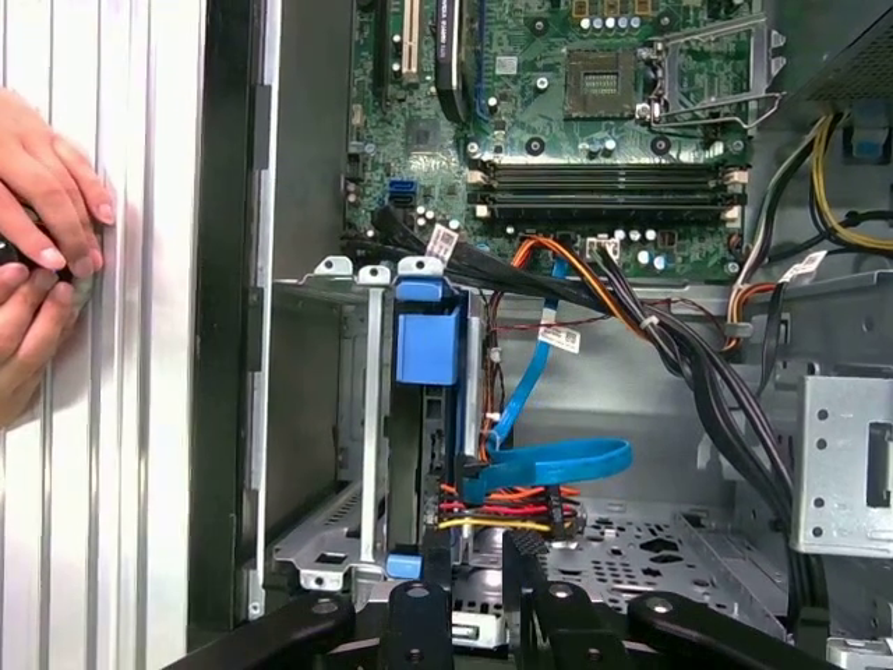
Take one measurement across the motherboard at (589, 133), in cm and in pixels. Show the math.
Actual size ~ 24.5 cm
Opposite edges: (350, 121), (749, 142)
Size in pixels = sqrt((749 - 350)**2 + (142 - 121)**2) = 400 px
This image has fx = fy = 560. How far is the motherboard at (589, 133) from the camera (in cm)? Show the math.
Distance = focal length * actual size / size in pixels = 560 * 24.5 / 400 = 34.3 cm
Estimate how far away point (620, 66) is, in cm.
33.6
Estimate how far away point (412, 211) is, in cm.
35.4
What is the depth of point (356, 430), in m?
0.373
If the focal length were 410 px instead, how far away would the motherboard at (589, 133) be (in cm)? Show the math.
Distance = focal length * actual size / size in pixels = 410 * 24.5 / 400 = 25.1 cm
